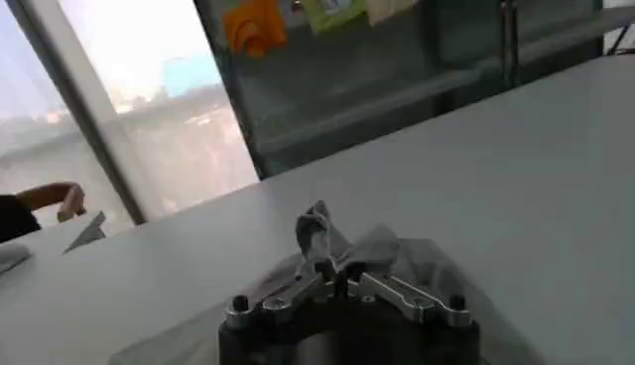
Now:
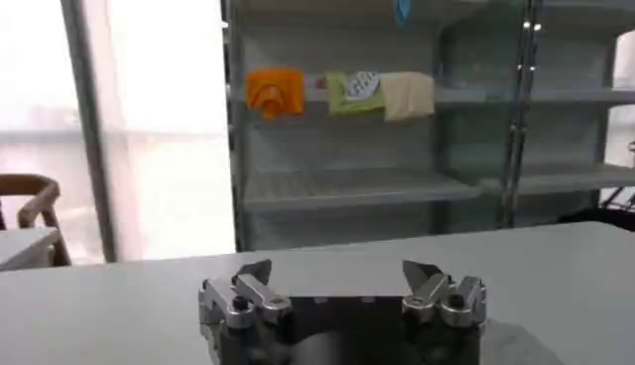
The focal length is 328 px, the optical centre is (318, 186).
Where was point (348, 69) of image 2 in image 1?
out of view
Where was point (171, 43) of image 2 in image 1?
[130, 12]
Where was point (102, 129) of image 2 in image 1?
[98, 122]
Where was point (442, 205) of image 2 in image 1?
[446, 97]
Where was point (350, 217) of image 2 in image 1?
[360, 137]
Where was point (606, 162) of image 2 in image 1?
[606, 5]
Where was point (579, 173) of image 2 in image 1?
[580, 25]
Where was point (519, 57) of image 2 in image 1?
out of view
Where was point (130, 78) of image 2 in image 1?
[104, 62]
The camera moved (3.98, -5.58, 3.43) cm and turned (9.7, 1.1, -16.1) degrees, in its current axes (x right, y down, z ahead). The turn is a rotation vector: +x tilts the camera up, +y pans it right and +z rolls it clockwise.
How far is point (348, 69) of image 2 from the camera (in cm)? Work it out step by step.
In image 1: out of view, so can't triangulate
Depth ≈ 147.3 cm
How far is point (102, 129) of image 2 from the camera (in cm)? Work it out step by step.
In image 1: (98, 122)
Lens distortion: small
With the camera's turn undone = (98, 122) rotated by (-9.7, -1.1, 16.1) degrees = (115, 119)
Disparity in x = 115 - 102 = 13 px
Pixels from centre = 115 - 318 = -203 px
Depth = (focal length · move right - pixels from centre · move ahead) / disparity = (328 · 3.98 - (-203) · 3.43) / 13 = (1305.44 - (-696.29)) / 13 = 2001.73 / 13 = 154.0 cm
